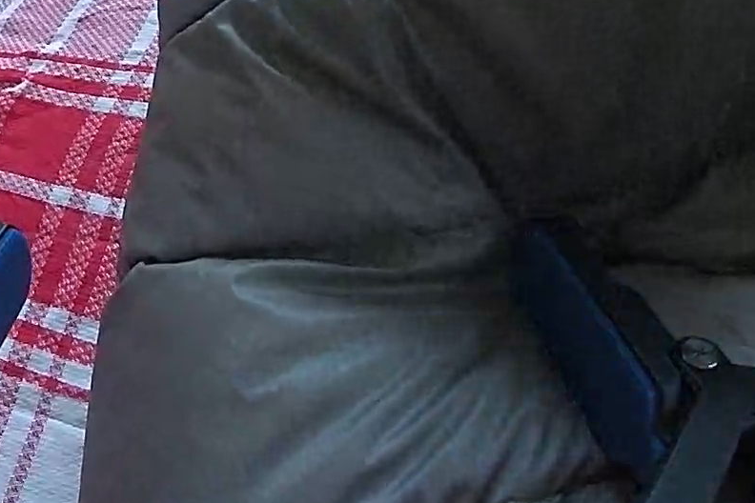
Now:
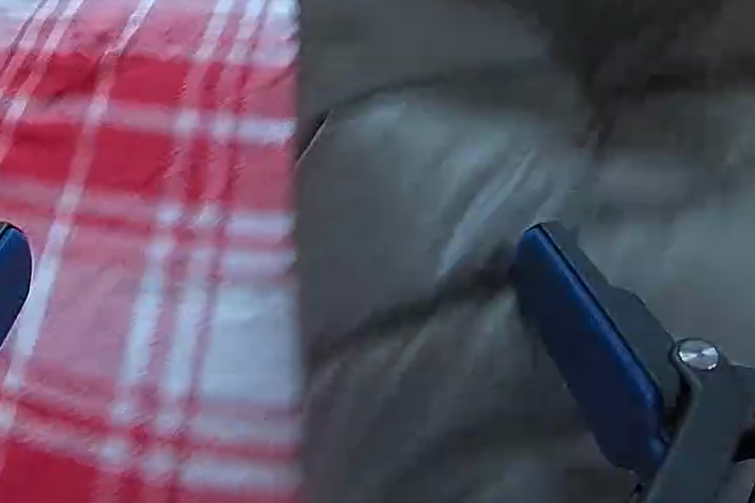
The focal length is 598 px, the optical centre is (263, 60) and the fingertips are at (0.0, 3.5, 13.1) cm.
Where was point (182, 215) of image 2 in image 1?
[35, 304]
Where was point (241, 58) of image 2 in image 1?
[143, 111]
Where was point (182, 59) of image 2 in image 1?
[82, 106]
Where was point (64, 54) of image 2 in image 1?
out of view
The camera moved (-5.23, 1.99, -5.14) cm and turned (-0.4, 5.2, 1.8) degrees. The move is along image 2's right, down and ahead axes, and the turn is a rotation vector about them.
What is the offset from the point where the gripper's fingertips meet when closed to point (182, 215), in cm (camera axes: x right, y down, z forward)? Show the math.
In image 1: (35, 304)
Lens distortion: too large to triangulate
Estimated depth ~ 20.3 cm
Right of the camera = (x - centre x) * depth / focal length = (182 - 263) * 20.3 / 598 = -2.7 cm
Down from the camera = (y - centre y) * depth / focal length = (215 - 60) * 20.3 / 598 = 5.3 cm
From the fingertips = (right, down, depth) - fingertips = (-2.7, 5.3, 20.3) - (0.0, 3.5, 13.1) = (-2.7, 1.8, 7.2) cm
Would closing now pinch that exact spot? no
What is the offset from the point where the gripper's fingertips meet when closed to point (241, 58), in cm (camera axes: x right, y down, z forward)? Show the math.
In image 1: (143, 111)
Lens distortion: small
With the camera's turn undone = (143, 111) rotated by (0.4, -5.2, -1.8) degrees = (87, 113)
Shift in x = 87 - 241 = -154 px
Pixels from centre = 87 - 263 = -176 px
Depth = (focal length * move right - pixels from centre * move ahead) / shift = (598 * (-5.23) - (-176) * (-5.14)) / (-154) = (-3127.54 - 904.64) / (-154) = -4032.18 / (-154) = 26.2 cm
Right of the camera = (x - centre x) * depth / focal length = (241 - 263) * 26.2 / 598 = -1.0 cm
Down from the camera = (y - centre y) * depth / focal length = (58 - 60) * 26.2 / 598 = -0.1 cm
From the fingertips = (right, down, depth) - fingertips = (-1.0, -0.1, 26.2) - (0.0, 3.5, 13.1) = (-1.0, -3.6, 13.1) cm
Would closing now pinch that exact spot? no
